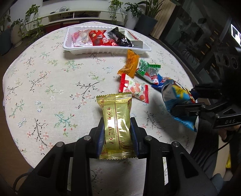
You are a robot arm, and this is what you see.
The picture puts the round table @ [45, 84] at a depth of 14 centimeters.
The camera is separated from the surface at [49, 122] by 11 centimeters.
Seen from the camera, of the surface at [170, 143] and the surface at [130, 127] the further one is the surface at [170, 143].
